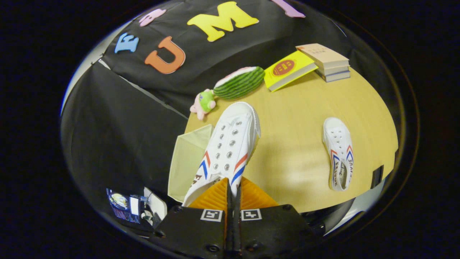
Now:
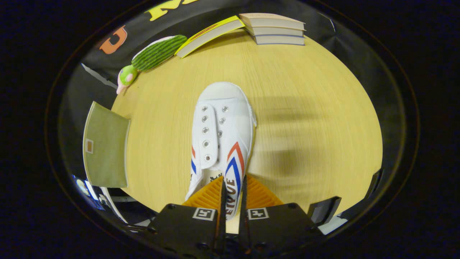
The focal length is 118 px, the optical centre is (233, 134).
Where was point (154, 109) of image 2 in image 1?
[275, 134]
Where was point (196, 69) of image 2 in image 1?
[299, 104]
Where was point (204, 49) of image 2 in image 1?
[290, 85]
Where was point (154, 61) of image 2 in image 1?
[244, 91]
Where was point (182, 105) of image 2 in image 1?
[305, 131]
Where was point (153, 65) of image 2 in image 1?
[242, 95]
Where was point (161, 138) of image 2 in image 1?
[295, 154]
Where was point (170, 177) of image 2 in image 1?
[308, 178]
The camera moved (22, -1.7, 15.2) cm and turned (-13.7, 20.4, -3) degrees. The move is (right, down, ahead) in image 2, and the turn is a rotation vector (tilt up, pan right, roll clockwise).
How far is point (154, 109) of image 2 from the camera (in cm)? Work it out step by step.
Match in image 1: (275, 134)
Lens distortion: too large to triangulate
Depth by eye ~ 26.2 cm
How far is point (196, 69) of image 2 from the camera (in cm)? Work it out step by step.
Match in image 1: (299, 104)
Lens distortion: too large to triangulate
Depth by eye ~ 26.6 cm
